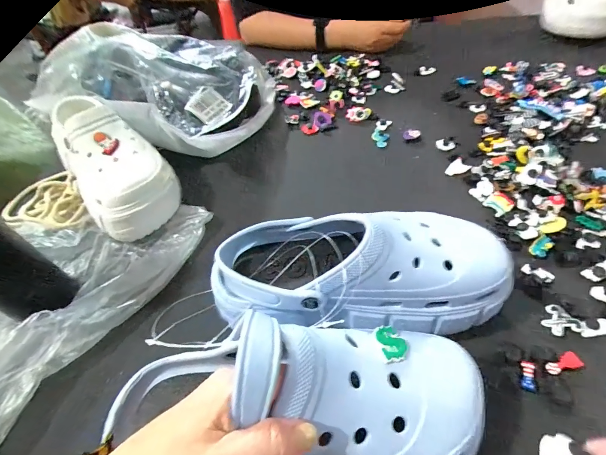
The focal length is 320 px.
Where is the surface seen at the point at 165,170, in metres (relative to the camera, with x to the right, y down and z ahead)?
(-0.170, -0.070, 0.400)

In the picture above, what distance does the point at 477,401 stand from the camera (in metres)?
0.211

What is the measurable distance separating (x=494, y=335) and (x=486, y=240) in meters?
0.096

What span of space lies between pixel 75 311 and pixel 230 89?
13.61 inches

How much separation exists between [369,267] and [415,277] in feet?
0.134

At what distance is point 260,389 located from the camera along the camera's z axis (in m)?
0.171

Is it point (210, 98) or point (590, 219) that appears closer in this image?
point (590, 219)

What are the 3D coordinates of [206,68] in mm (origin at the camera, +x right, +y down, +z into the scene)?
(-140, -231, 472)

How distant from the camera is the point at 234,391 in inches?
6.59

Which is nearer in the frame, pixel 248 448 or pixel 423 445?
pixel 248 448

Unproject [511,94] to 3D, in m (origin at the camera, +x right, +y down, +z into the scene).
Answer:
(0.345, -0.220, 0.538)

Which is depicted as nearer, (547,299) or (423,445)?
(423,445)

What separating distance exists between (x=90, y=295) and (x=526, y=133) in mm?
584

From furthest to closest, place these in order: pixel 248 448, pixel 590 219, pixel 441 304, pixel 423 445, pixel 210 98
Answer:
1. pixel 210 98
2. pixel 590 219
3. pixel 441 304
4. pixel 423 445
5. pixel 248 448

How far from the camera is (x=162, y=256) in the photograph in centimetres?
39.0

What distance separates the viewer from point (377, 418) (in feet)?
0.659

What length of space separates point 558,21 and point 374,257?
0.742 meters

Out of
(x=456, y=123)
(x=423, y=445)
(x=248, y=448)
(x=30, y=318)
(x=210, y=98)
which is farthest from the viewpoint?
(x=456, y=123)

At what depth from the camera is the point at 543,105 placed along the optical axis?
1.603 feet

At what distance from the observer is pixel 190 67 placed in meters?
0.457

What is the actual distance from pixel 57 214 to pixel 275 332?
391mm

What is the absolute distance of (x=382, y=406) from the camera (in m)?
0.204

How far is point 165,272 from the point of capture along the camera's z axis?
0.373 m
